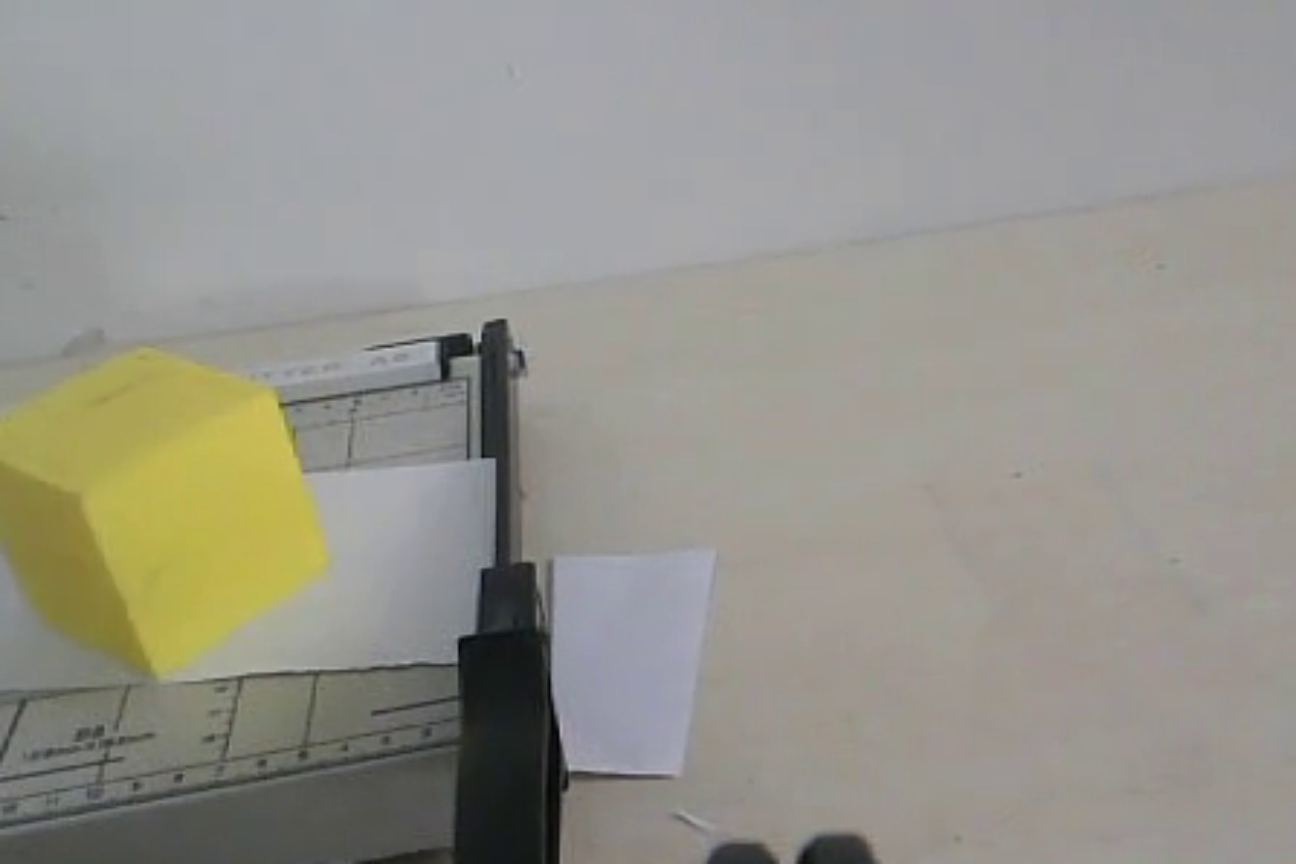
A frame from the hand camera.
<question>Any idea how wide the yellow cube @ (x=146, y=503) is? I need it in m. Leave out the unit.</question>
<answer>0.085</answer>
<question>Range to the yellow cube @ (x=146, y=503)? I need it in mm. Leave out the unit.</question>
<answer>374</answer>
